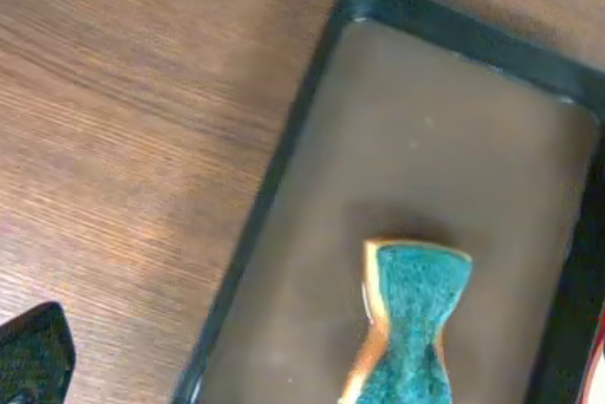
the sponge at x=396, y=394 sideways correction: 2.7cm to the right
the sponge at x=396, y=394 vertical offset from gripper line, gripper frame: 16.0cm down
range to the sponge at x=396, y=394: 26.8cm
